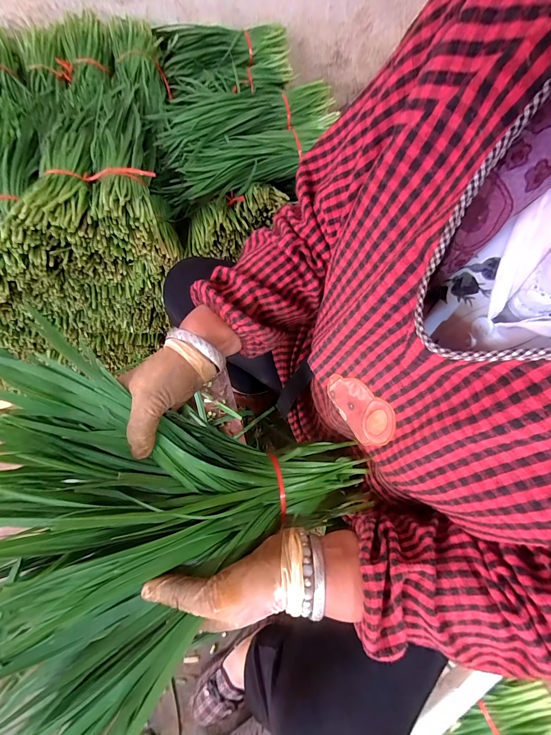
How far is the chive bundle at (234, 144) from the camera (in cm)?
61.0
